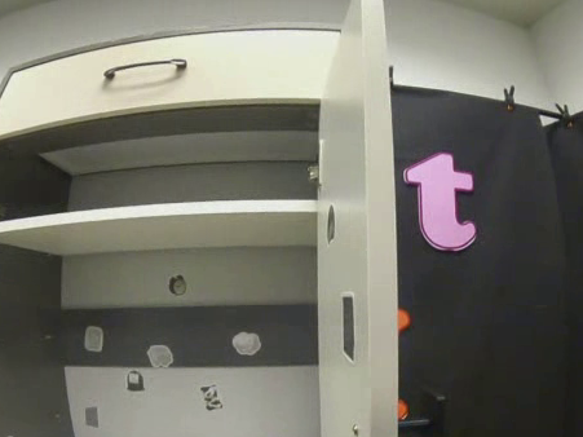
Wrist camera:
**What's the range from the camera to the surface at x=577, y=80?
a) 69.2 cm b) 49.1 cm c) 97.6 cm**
a

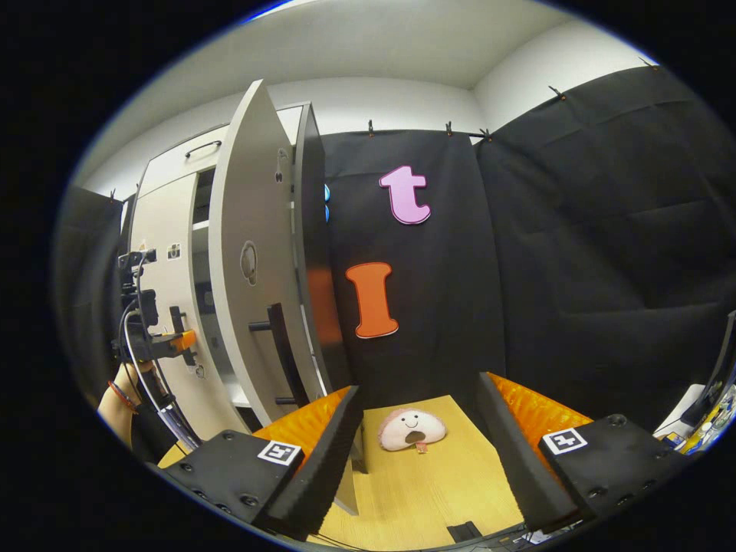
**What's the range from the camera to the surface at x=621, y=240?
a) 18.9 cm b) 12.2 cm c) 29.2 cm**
a

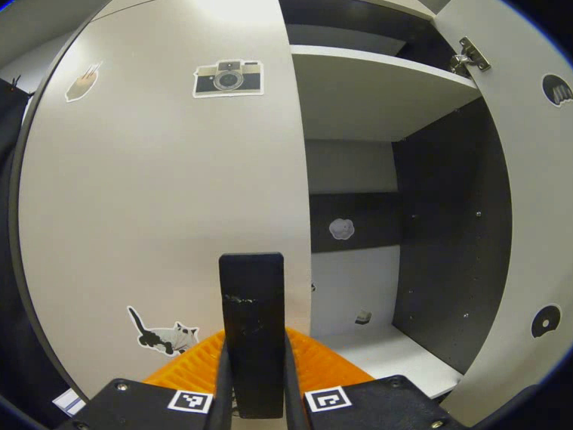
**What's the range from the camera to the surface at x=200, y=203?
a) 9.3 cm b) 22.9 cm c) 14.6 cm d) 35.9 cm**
c

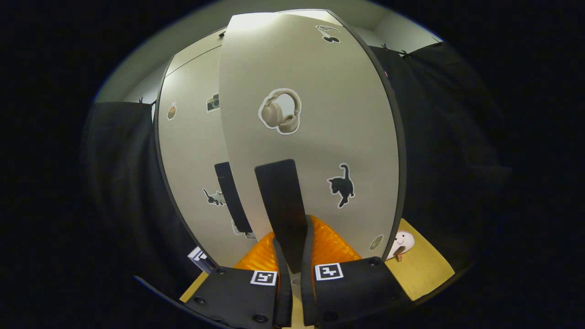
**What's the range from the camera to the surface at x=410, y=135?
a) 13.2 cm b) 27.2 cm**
b

